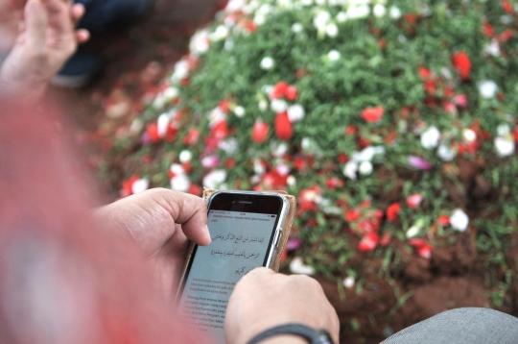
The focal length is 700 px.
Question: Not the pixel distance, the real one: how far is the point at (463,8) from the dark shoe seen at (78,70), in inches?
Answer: 35.9

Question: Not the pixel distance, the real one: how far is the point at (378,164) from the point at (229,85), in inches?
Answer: 11.5

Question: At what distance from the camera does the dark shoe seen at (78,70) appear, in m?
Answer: 1.656

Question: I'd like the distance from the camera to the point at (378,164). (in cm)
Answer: 102.1

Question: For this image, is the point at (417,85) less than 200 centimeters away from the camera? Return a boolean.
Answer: true

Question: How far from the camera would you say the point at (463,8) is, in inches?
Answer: 46.6

